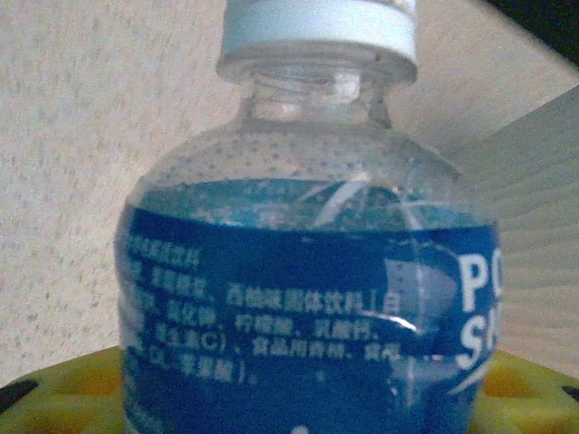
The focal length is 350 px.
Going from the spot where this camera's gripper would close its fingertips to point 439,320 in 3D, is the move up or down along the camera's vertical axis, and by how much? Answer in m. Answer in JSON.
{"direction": "up", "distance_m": 0.020}

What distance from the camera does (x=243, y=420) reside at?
0.146 ft

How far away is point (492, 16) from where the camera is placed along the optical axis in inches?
16.78

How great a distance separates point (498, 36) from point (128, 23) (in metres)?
0.414

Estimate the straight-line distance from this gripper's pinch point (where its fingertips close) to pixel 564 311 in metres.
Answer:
0.155

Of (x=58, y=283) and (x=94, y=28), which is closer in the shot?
(x=58, y=283)

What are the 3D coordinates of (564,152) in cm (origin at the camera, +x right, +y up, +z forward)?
(14.7, 3.4, 18.6)

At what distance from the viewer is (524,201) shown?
0.203 m

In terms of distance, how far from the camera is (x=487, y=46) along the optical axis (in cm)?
41.2

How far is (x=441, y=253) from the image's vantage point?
1.96 inches

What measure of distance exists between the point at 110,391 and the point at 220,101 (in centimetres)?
25.6

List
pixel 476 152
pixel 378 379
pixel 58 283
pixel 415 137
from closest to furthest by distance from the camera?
1. pixel 378 379
2. pixel 58 283
3. pixel 476 152
4. pixel 415 137

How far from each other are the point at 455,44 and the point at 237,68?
41.6cm

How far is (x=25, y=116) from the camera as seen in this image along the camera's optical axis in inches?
9.45

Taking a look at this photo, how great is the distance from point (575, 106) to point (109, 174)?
291 mm

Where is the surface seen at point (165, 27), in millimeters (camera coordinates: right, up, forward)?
(-102, 154, 285)

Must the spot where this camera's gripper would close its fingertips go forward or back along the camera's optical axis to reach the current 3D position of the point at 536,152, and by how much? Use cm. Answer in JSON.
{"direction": "forward", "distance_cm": 11.1}

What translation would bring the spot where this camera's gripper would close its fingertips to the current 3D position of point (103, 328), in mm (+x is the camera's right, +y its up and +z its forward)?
(-124, -40, 137)

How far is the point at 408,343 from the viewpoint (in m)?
0.046

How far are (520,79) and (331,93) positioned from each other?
1.541 ft

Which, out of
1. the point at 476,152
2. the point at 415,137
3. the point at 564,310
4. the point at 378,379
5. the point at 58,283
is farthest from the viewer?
the point at 415,137

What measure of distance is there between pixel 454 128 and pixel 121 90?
318mm

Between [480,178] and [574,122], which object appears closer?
[574,122]

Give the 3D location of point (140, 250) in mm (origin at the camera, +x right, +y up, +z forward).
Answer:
(-23, -5, 54)

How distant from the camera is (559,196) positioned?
0.598ft

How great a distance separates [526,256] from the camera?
0.638ft

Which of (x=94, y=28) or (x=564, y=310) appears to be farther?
(x=94, y=28)
